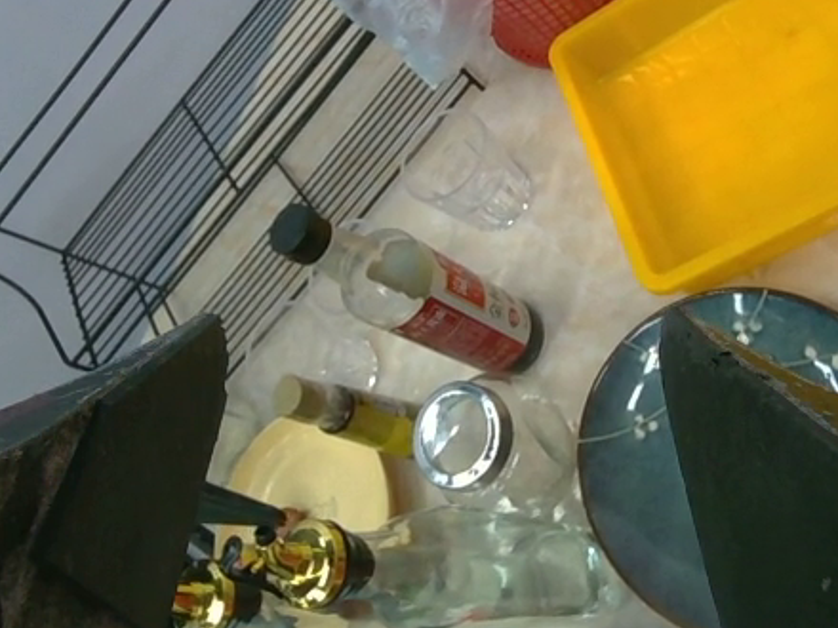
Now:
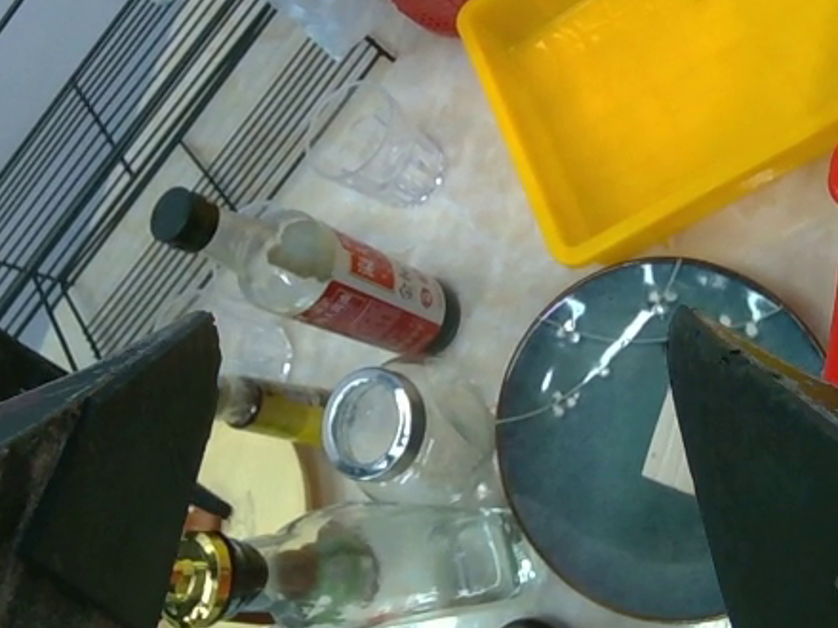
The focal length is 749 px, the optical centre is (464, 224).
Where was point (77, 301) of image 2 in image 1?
[174, 309]
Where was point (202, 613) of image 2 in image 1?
[318, 597]
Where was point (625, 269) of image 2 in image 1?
[710, 298]
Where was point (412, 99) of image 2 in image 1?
[502, 127]
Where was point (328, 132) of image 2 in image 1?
[418, 156]
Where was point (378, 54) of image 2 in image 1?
[468, 82]
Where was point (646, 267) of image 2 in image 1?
[736, 297]
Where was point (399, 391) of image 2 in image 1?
[488, 405]
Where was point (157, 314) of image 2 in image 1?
[247, 323]
